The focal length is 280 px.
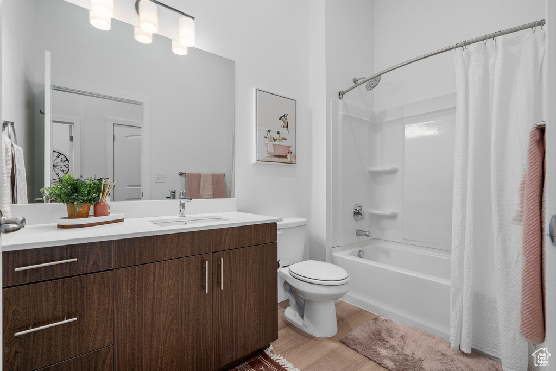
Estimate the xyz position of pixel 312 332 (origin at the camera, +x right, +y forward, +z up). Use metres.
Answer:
(0.23, 1.84, -0.98)

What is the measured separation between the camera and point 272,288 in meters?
1.62

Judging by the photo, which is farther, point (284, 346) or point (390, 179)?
point (390, 179)

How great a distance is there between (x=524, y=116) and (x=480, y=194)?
0.46 meters

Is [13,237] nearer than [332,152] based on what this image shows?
Yes

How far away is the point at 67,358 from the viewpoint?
3.31 ft

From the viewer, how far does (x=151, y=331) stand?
1.19 meters

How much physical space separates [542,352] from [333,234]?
143 cm

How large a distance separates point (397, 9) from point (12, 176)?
10.9ft

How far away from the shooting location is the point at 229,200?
2.02 m

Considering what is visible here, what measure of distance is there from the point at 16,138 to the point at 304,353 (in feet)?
6.12

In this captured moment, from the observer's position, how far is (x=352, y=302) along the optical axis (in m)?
2.31

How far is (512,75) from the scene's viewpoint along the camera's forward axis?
1.52 m

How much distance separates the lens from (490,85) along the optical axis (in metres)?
1.60

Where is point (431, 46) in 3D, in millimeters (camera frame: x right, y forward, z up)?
(1413, 2525, 1276)

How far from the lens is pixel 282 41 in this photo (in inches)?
93.9

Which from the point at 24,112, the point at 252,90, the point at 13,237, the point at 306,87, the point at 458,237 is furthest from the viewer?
the point at 306,87

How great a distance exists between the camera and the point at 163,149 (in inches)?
69.1

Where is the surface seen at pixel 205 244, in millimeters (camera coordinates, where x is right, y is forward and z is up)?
(-355, 1346, -290)

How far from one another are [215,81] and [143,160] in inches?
30.2

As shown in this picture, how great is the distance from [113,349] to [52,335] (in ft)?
0.73

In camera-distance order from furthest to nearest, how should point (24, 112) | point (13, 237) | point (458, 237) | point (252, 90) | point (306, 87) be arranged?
point (306, 87)
point (252, 90)
point (458, 237)
point (24, 112)
point (13, 237)

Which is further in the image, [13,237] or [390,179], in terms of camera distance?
[390,179]
